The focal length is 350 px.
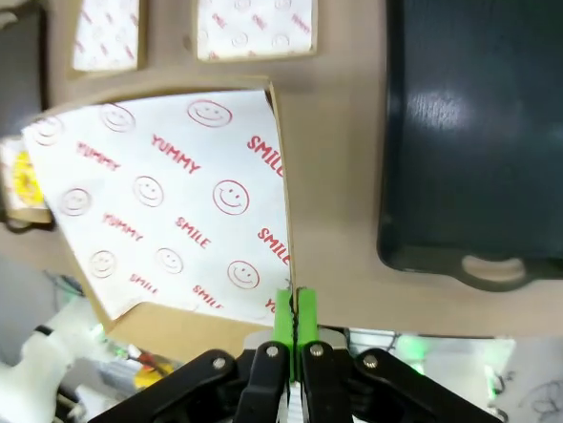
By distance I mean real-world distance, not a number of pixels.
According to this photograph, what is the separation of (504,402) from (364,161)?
6.147 ft

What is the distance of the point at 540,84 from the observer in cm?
27.2

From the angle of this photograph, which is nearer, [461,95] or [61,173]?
[61,173]

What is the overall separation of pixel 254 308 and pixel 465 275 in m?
0.271

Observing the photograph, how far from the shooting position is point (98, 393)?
0.849 metres

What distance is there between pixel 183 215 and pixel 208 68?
26.2 centimetres

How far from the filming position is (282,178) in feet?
0.461

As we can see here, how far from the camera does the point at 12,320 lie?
7.202 ft

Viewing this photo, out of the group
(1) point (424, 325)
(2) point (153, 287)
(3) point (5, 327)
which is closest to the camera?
(2) point (153, 287)

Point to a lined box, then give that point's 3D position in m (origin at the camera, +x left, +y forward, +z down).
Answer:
(174, 199), at (0.050, 0.156, -0.006)

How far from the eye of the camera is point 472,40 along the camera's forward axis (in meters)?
0.279

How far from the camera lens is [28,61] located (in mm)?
413

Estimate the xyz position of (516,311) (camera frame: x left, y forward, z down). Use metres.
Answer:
(-0.305, 0.365, 0.130)

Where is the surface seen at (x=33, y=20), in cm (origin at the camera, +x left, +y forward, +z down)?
(39.7, 38.9, -30.5)

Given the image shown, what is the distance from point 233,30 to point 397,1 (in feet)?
0.564

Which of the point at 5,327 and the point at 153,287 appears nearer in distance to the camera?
the point at 153,287

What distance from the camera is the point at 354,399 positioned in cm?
9.5

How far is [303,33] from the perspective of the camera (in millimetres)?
321
